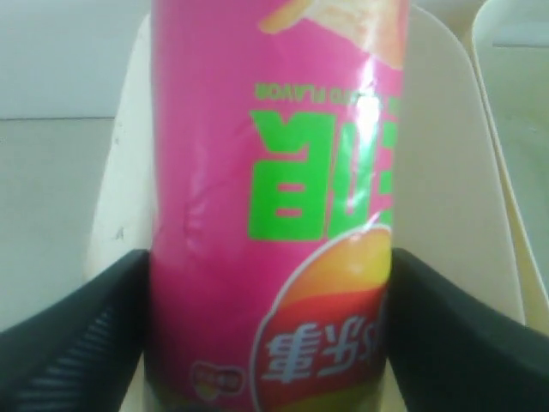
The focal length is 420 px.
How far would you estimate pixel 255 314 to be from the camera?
86mm

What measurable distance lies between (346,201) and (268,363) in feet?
0.123

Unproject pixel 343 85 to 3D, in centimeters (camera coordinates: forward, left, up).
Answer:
(8.8, -1.5, 2.1)

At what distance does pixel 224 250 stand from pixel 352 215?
0.093 ft

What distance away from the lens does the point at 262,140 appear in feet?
0.278

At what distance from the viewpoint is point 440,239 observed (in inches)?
9.07

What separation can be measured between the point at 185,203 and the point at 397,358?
51 mm

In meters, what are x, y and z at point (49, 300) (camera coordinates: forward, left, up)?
(0.300, 0.157, -0.080)

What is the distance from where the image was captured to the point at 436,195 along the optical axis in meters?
0.239

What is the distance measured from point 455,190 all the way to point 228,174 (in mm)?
171

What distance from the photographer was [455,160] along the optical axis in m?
0.223

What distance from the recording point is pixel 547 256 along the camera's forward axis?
347 mm

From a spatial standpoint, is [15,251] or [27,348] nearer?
[27,348]

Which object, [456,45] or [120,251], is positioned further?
[456,45]

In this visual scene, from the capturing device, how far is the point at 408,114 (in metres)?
0.262

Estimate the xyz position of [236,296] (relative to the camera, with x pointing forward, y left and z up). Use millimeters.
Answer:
(87, 7, -22)

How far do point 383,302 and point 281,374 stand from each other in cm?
2.6

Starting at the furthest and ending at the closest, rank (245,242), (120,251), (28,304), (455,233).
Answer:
(28,304) > (455,233) > (120,251) > (245,242)

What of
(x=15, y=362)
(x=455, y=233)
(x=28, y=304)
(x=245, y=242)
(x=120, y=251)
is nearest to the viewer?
(x=15, y=362)

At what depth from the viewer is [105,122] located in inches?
14.06

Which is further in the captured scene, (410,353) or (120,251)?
(120,251)

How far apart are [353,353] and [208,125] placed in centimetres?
5.9

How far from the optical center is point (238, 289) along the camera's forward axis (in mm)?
86
